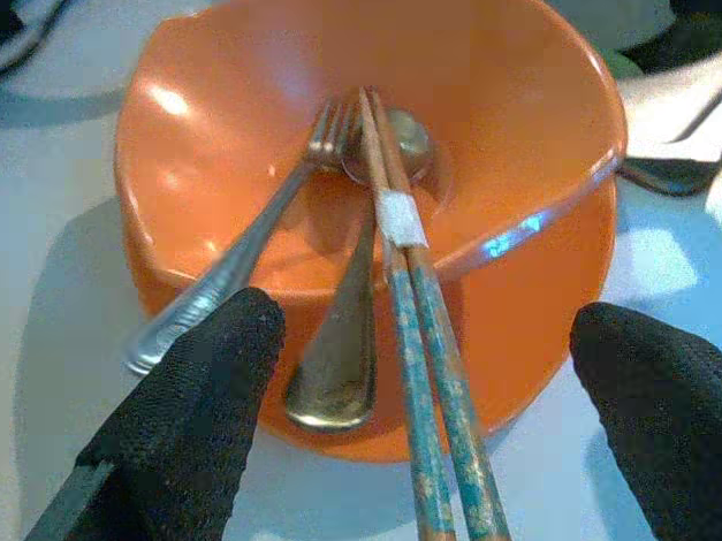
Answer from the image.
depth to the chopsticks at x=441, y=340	9 centimeters
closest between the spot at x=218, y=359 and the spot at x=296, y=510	the spot at x=218, y=359
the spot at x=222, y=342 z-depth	8 centimeters
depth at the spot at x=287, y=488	17 centimeters
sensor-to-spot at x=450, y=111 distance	22 centimeters
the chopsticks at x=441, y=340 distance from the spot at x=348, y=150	14 centimeters
